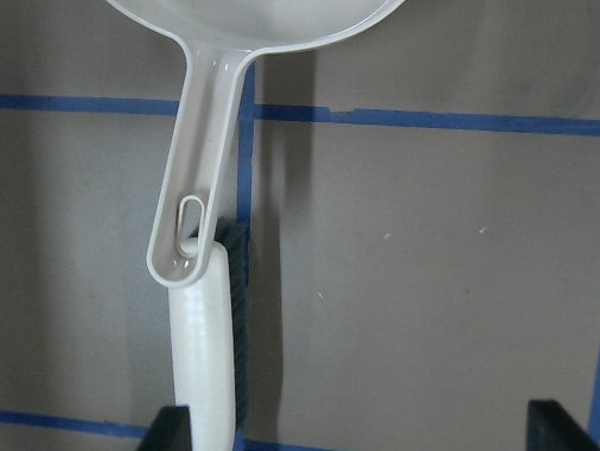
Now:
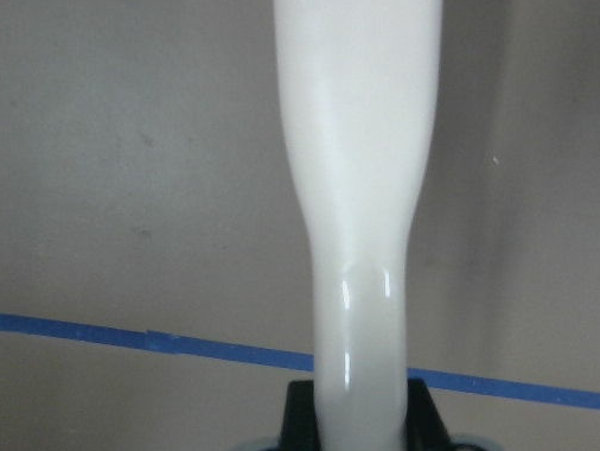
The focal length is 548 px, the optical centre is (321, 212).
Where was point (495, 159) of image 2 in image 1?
[319, 295]
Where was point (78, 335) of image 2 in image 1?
[62, 425]
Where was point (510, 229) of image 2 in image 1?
[339, 342]
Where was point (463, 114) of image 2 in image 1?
[292, 267]
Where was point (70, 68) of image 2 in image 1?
[43, 255]
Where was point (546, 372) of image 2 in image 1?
[385, 445]
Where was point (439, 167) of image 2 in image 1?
[282, 303]
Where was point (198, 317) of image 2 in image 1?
[137, 411]
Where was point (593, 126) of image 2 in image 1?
[384, 268]
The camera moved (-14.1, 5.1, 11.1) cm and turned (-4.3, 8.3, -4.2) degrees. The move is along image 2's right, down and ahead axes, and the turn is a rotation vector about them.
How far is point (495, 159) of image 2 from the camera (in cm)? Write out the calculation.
Match in image 1: (319, 295)
Lens distortion: small
Without the rotation = (319, 295) rotated by (4.3, -8.3, 4.2) degrees = (235, 251)
Parallax in x = 235 − 495 = -260 px
Pixels from centre = 235 − 321 = -86 px
Depth = (focal length × move right − pixels from centre × move ahead) / parallax = (548 × (-14.1) − (-86) × 11.1) / (-260) = (-7726.8 − (-954.6)) / (-260) = -6772.2 / (-260) = 26.0 cm
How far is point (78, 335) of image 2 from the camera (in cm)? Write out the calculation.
Match in image 1: (62, 425)
Lens distortion: small
Without the rotation = (62, 425) rotated by (4.3, -8.3, 4.2) degrees = (-49, 371)
Parallax in x = -49 − 78 = -127 px
Pixels from centre = -49 − 321 = -370 px
Depth = (focal length × move right − pixels from centre × move ahead) / parallax = (548 × (-14.1) − (-370) × 11.1) / (-127) = (-7726.8 − (-4107)) / (-127) = -3619.8 / (-127) = 28.5 cm
